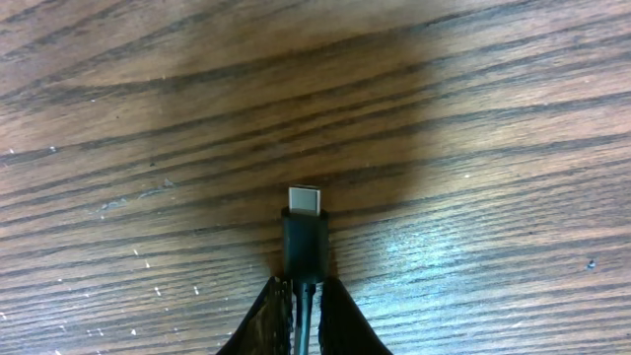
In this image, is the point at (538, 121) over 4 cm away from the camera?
yes
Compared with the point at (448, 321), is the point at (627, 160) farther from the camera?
no
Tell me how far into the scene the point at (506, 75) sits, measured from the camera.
In camera coordinates, the point at (506, 75) has a depth of 7.3 cm.
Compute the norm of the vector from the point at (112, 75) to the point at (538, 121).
Measured in 3D, the distance from the point at (112, 75) to the point at (538, 121) is 10.5 cm.
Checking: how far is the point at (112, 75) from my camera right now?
The distance between the lens and the point at (112, 75) is 7.8 cm.
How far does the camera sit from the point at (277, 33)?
Relative to the camera, the point at (277, 33) sits at a depth of 7.3 cm.
